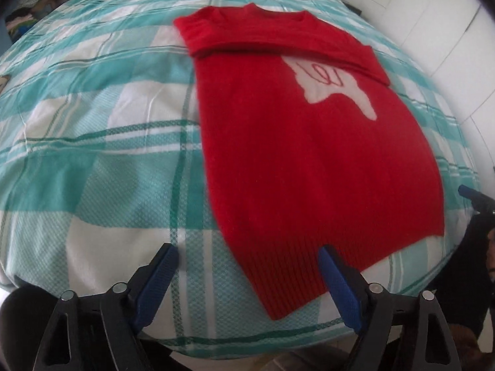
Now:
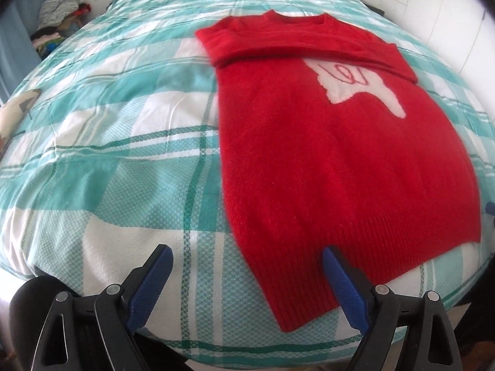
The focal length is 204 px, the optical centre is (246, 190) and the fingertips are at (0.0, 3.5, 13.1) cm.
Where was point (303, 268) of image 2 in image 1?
[286, 260]
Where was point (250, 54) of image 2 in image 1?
[230, 47]
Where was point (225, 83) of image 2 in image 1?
[205, 76]
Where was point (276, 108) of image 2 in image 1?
[256, 105]
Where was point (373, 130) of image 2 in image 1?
[348, 132]
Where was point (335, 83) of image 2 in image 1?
[312, 83]
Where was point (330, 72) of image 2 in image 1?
[308, 72]
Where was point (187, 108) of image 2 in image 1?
[165, 100]
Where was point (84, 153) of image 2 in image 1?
[57, 146]
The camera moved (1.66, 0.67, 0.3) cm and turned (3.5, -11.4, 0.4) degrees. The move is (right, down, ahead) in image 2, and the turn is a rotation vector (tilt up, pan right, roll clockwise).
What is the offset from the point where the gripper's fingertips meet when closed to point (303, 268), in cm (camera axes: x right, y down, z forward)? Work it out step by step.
Same point in image 1: (286, 260)
Lens distortion: small
Corrected for the turn = (286, 260) rotated by (-3.5, 11.4, -0.4) degrees = (333, 279)
Parallax in x = 333 - 303 = 30 px
Pixels from centre = 333 - 246 = 87 px
Depth = (focal length * move right - pixels from centre * move ahead) / parallax = (204 * 1.66 - 87 * 0.3) / 30 = (338.64 - 26.1) / 30 = 312.54 / 30 = 10.4 cm
Right of the camera ~ 3.2 cm
Down from the camera ~ 4.3 cm
Offset = (right, down, depth) - fingertips = (3.2, 4.3, 10.4) - (0.0, 3.5, 13.1) = (3.2, 0.8, -2.7) cm
Would the fingertips close on that exact spot? maybe
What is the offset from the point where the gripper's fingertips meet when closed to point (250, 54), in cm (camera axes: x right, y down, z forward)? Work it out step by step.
Same point in image 1: (230, 47)
Lens distortion: too large to triangulate
Depth by eye ~ 21.6 cm
Right of the camera ~ 0.5 cm
Down from the camera ~ -17.2 cm
Offset = (right, down, depth) - fingertips = (0.5, -17.2, 21.6) - (0.0, 3.5, 13.1) = (0.5, -20.7, 8.5) cm
Would the fingertips close on that exact spot? no
